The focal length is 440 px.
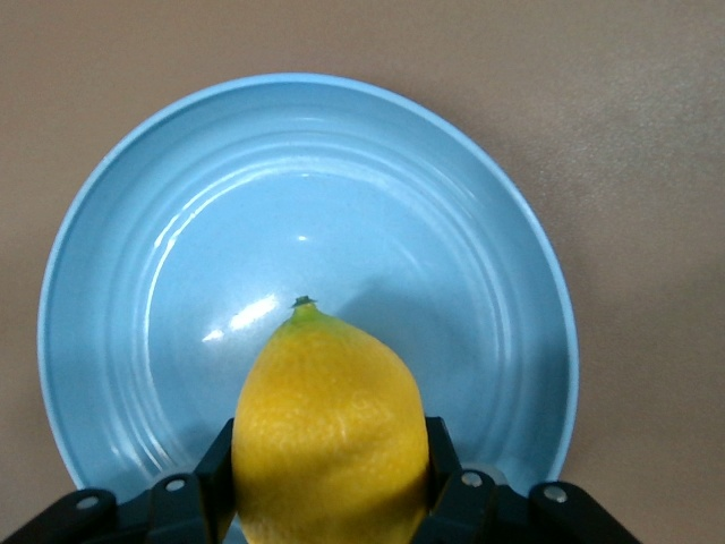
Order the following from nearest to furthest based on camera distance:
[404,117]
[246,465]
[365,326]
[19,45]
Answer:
[246,465] < [404,117] < [365,326] < [19,45]

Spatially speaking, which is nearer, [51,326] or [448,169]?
[448,169]

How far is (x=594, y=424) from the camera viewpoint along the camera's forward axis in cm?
16.0

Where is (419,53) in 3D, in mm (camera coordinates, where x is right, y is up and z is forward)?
(20, 82, 162)

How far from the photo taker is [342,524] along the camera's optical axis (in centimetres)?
11.0

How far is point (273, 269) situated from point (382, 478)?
9.0 cm

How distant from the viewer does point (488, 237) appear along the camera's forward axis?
146mm

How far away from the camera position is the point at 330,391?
11.7cm

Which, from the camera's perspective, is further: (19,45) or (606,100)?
(19,45)

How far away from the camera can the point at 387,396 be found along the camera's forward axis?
12.2 cm

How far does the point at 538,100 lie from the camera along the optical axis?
0.508 ft

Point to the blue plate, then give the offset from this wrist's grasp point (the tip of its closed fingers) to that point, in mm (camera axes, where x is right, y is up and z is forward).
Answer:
(171, 262), offset (-68, 64, 14)

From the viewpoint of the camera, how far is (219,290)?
0.178m

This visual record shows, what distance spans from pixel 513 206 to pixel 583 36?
0.070 meters

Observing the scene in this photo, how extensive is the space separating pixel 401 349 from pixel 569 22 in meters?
0.130

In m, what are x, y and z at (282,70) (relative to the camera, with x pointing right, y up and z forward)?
(-0.033, 0.080, 0.172)

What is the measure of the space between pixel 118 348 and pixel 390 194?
13.0cm

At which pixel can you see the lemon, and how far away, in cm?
(331, 426), 11.3 cm

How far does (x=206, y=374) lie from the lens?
0.184 meters
